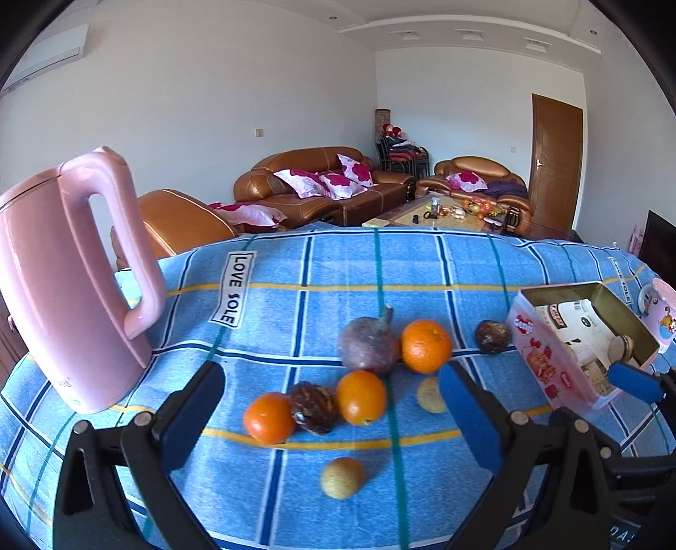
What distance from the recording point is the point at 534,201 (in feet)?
9.507

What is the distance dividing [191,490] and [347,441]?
11.5 cm

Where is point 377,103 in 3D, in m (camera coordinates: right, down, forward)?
(0.818, -3.182, 3.560)

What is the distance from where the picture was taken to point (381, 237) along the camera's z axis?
0.296m

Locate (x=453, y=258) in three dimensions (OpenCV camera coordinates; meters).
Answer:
(0.144, -0.036, 0.277)

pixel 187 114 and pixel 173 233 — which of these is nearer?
pixel 173 233

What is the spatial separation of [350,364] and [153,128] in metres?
2.263

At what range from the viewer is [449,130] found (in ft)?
10.411

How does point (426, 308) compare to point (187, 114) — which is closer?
point (426, 308)

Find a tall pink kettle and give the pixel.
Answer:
[71, 275]

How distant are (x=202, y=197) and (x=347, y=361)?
230.5cm

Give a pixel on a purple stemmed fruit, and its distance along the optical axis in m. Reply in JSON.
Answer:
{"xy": [369, 345], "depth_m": 0.182}

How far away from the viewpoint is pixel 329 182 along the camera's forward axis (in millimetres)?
2301

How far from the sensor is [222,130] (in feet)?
6.164

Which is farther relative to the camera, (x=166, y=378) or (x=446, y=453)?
(x=166, y=378)

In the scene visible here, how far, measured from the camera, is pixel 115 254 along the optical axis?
1337 mm

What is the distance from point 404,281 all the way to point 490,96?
171.00 inches

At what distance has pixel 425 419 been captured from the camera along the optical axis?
162mm

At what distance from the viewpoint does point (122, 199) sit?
13.6 cm
